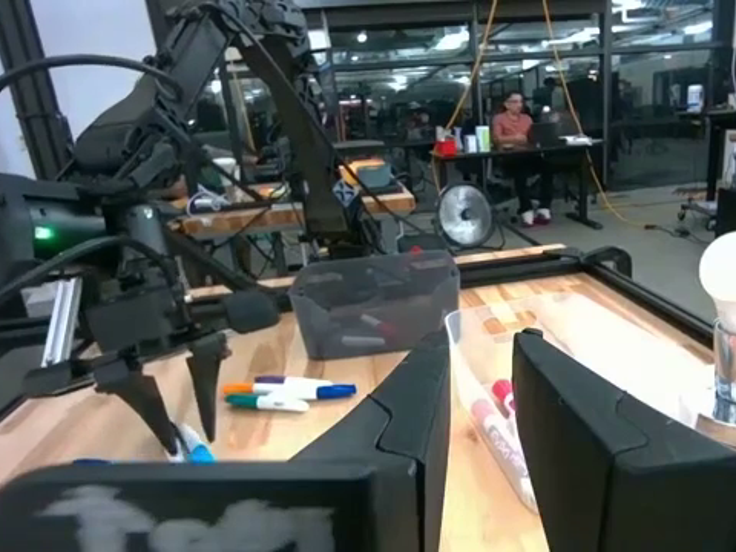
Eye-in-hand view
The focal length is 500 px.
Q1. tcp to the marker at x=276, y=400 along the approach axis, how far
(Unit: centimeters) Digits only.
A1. 31.0

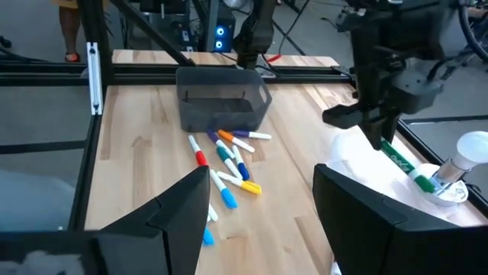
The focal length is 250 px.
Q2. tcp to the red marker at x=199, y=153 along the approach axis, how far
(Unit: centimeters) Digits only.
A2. 33.7

